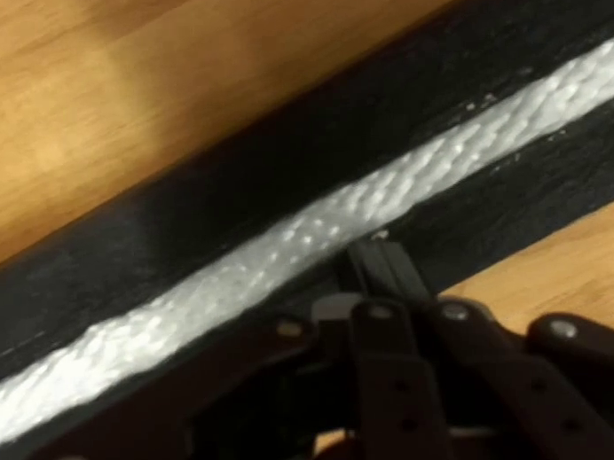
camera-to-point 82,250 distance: 7 inches
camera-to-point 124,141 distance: 9 inches
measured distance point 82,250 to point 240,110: 3 inches
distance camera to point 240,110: 9 inches
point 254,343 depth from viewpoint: 5 inches
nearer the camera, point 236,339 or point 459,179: point 236,339
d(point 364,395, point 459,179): 4 inches
